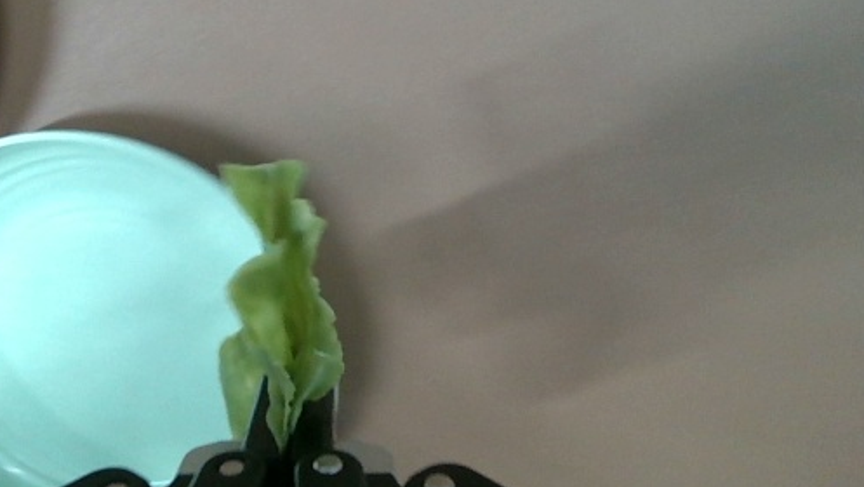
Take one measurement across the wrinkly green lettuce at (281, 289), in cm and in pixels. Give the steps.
True span ≈ 6.5 cm
Edges: (281, 160), (281, 446)
Span in the image = 446 - 160 = 286 px
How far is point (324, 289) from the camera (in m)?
0.276
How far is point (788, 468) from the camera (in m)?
0.274
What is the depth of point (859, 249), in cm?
24.6
